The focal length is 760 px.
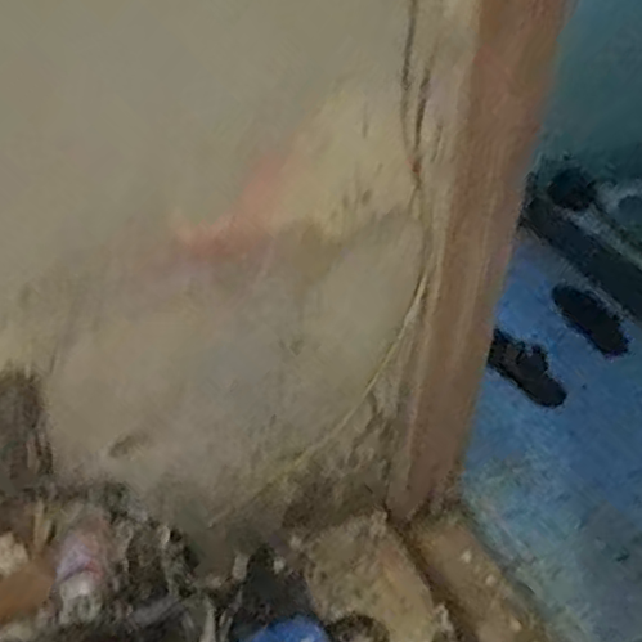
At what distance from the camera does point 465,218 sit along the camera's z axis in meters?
1.066

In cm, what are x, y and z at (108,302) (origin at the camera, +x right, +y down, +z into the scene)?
(-26.1, -2.2, 93.3)

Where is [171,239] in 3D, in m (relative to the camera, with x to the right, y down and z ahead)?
(-0.180, -0.097, 0.924)

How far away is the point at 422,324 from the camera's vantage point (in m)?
1.164

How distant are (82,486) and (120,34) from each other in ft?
2.038

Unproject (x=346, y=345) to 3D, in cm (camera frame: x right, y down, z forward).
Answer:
(3.9, 3.8, 116.1)

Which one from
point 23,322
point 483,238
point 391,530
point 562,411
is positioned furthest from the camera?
point 562,411

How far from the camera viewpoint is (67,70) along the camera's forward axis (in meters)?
0.749

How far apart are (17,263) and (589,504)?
3.492ft

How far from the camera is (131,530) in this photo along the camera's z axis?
1074 mm

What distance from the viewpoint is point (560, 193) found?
7.712 ft

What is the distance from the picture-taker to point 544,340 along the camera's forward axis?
191.3 cm

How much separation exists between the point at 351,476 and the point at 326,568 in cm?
16.7

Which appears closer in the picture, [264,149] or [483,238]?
[264,149]

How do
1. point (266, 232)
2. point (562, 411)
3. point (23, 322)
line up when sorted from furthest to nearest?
point (562, 411)
point (266, 232)
point (23, 322)

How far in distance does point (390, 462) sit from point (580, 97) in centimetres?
146.6

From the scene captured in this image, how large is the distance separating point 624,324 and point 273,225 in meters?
1.338

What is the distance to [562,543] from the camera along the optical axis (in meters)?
1.322

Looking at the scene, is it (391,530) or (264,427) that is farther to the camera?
(391,530)

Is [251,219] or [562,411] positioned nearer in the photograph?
[251,219]

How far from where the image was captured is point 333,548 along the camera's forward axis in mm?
1328

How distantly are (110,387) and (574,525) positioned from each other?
33.69 inches

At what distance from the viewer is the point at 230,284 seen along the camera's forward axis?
3.331 feet
